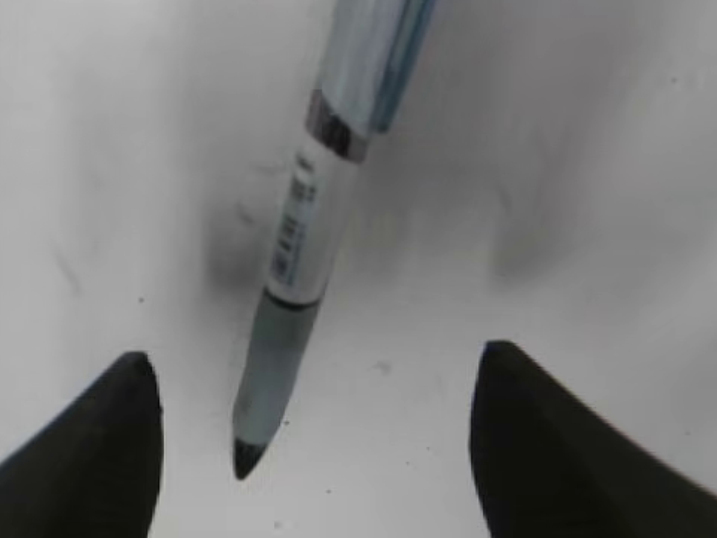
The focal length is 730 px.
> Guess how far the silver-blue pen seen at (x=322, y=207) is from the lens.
12.6cm
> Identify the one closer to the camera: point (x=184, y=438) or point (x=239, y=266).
point (x=239, y=266)
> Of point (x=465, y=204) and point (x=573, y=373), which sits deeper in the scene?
point (x=573, y=373)
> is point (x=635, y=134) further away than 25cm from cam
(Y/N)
N
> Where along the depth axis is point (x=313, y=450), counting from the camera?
17.4cm
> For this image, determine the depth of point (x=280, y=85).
12.3cm
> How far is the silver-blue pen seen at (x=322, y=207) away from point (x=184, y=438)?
7.5cm
